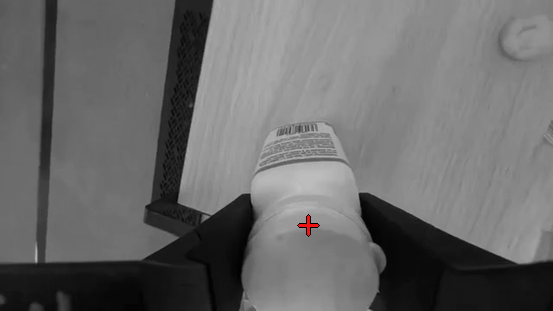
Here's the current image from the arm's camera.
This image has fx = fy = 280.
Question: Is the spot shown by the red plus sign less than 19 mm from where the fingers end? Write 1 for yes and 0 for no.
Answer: 0

